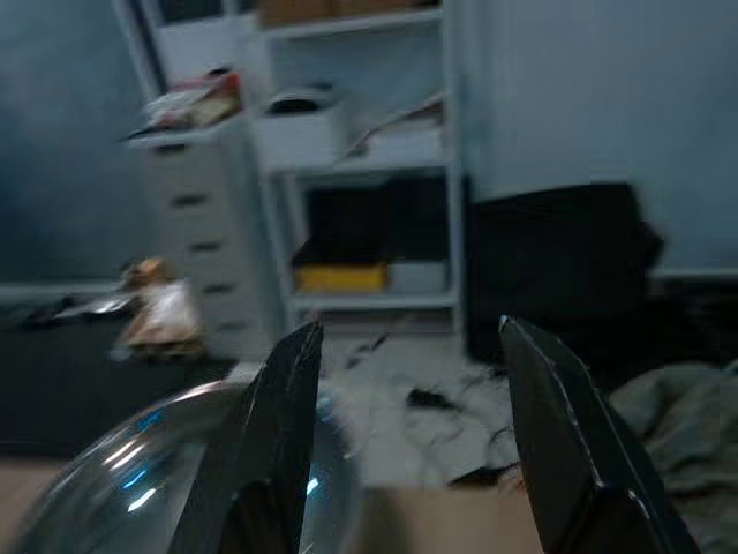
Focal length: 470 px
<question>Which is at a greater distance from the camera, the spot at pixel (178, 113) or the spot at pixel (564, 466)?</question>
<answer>The spot at pixel (178, 113)</answer>
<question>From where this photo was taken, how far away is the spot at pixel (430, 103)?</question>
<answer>Approx. 123.1cm</answer>
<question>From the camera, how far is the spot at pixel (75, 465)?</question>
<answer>Approx. 28.5cm</answer>
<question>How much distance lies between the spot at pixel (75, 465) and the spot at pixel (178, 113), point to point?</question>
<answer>Approx. 110.0cm</answer>
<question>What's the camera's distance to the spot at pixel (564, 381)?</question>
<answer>Approx. 7.3cm</answer>
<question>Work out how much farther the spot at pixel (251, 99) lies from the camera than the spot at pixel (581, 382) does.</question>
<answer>Approx. 115.9cm</answer>
